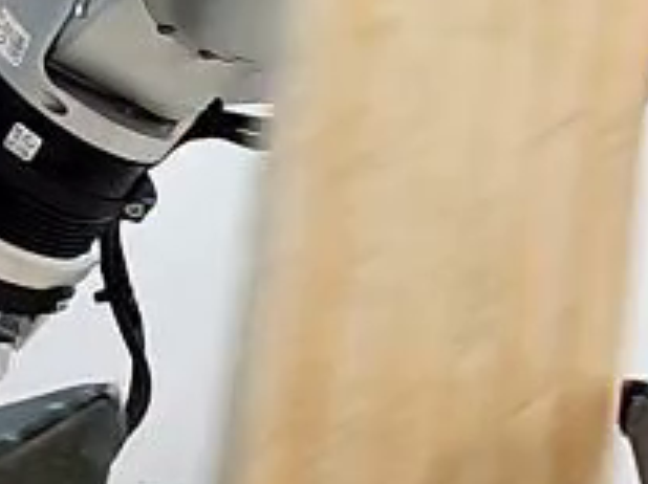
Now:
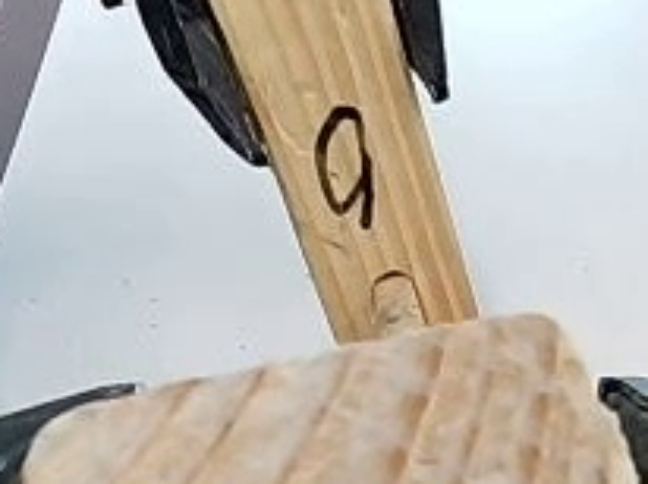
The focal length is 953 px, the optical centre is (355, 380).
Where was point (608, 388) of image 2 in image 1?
on the gripper
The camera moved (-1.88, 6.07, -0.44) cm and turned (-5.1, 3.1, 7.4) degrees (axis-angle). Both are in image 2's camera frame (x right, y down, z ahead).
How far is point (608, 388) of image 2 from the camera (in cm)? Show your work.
In image 1: it moves with the camera, so can't triangulate
Depth ~ 8.9 cm
